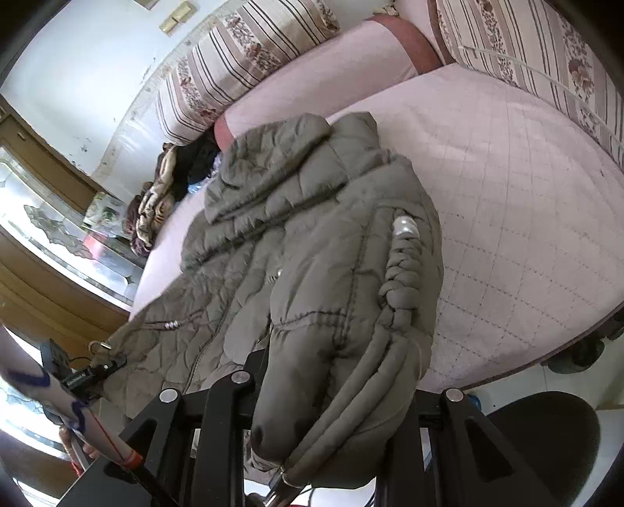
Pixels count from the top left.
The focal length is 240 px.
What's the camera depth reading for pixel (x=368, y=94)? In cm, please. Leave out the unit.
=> 57.9
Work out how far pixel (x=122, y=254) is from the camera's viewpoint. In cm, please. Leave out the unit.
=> 111.1
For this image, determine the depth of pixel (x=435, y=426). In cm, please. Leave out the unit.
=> 6.1
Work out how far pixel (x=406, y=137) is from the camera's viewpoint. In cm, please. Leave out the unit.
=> 35.7
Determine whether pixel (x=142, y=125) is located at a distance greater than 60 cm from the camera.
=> yes
